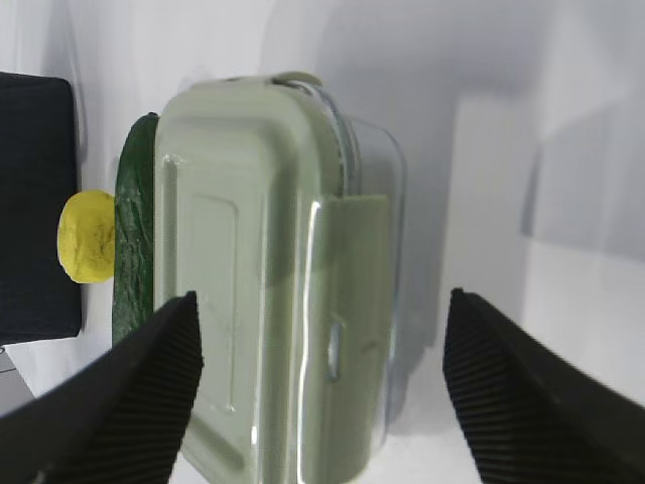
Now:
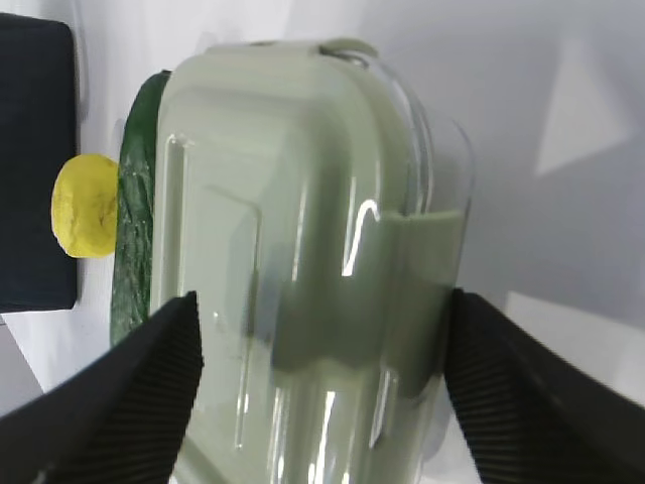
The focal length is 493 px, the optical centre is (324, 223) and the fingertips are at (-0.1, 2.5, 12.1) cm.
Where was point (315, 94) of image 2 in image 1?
[270, 114]
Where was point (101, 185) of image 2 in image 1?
[100, 216]
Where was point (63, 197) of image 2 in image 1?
[68, 228]
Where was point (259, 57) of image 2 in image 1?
[230, 90]
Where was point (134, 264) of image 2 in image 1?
[131, 278]
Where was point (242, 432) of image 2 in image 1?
[233, 392]
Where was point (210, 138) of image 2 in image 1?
[196, 155]
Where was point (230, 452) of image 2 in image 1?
[223, 412]
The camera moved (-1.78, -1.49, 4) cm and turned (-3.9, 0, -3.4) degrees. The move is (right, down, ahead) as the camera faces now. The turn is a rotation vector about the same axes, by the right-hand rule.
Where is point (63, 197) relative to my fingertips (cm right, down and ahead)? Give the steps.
In image 1: (68, 228)
Lens distortion: small
Without the rotation = (68, 228) rotated by (3.9, 0, 3.4) degrees = (68, 179)
Disparity in y = 179 - 197 = -18 px
Pixels from centre = 179 - 223 = -44 px
Depth = (focal length * move down - pixels from centre * move ahead) / disparity = (493 * (-1.49) - (-44) * 4) / (-18) = (-734.57 - (-176)) / (-18) = -558.57 / (-18) = 31.0 cm
Right of the camera ~ -16.2 cm
Down from the camera ~ -1.7 cm
From the fingertips = (right, down, depth) - fingertips = (-16.2, -1.7, 31.0) - (-0.1, 2.5, 12.1) = (-16.1, -4.2, 18.9) cm
Between the fingers? no
